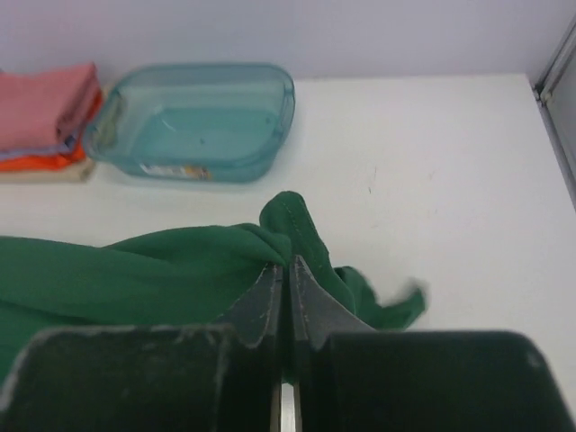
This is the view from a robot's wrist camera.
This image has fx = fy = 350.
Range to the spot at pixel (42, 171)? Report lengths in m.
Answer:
0.670 meters
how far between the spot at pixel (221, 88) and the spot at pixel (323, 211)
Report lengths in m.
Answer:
0.355 meters
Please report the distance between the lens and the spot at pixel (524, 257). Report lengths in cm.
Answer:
47.5 centimeters
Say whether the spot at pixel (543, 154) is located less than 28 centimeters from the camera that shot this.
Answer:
no
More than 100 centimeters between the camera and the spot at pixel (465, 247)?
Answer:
no
